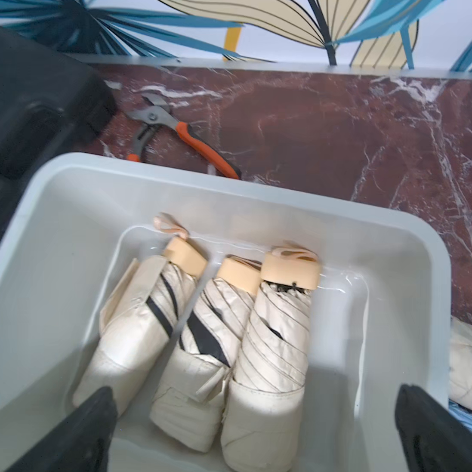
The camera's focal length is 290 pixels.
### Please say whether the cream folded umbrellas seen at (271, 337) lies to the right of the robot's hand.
yes

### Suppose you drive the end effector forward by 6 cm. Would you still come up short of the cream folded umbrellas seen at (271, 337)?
yes

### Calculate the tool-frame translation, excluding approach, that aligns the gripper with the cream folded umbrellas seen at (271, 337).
right: 1.0 cm, down: 9.6 cm

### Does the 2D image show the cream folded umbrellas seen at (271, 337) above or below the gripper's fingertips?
above

